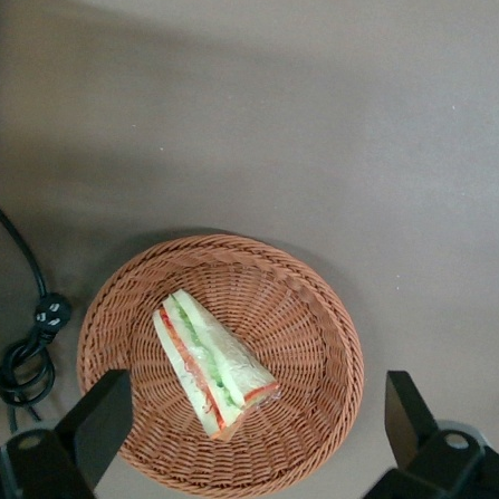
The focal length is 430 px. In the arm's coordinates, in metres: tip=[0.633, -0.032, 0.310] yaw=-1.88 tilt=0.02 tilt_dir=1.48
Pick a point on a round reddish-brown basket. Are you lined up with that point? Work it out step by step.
Round reddish-brown basket: at (304, 298)
Where the gripper would land: (288, 236)
Error right in the picture ~ 0.017 m
Error up in the picture ~ -0.065 m
Picture right, in the arm's axes = (cos(yaw), sin(yaw)) = (cos(-1.88), sin(-1.88)) = (-0.304, -0.953)
Picture up, in the arm's axes = (-sin(yaw), cos(yaw)) = (0.953, -0.304)
Move = error right * picture right + error up * picture up = 0.017 * (-0.304, -0.953) + (-0.065) * (0.953, -0.304) = (-0.067, 0.004) m
New position = tip + move = (0.633, -0.032) + (-0.067, 0.004) = (0.566, -0.028) m
Distance to move = sqrt((-0.067)**2 + 0.004**2) = 0.067 m
Lined up (within 0.02 m)? 0.067 >= 0.02, so no
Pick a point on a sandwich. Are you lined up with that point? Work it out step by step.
Sandwich: at (213, 360)
Where the gripper would land: (288, 236)
Error right in the picture ~ -0.067 m
Error up in the picture ~ -0.099 m
Picture right, in the arm's axes = (cos(yaw), sin(yaw)) = (cos(-1.88), sin(-1.88)) = (-0.304, -0.953)
Picture up, in the arm's axes = (-sin(yaw), cos(yaw)) = (0.953, -0.304)
Move = error right * picture right + error up * picture up = -0.067 * (-0.304, -0.953) + (-0.099) * (0.953, -0.304) = (-0.074, 0.094) m
New position = tip + move = (0.633, -0.032) + (-0.074, 0.094) = (0.559, 0.062) m
Distance to move = sqrt((-0.074)**2 + 0.094**2) = 0.120 m
Lined up (within 0.02 m)? 0.120 >= 0.02, so no
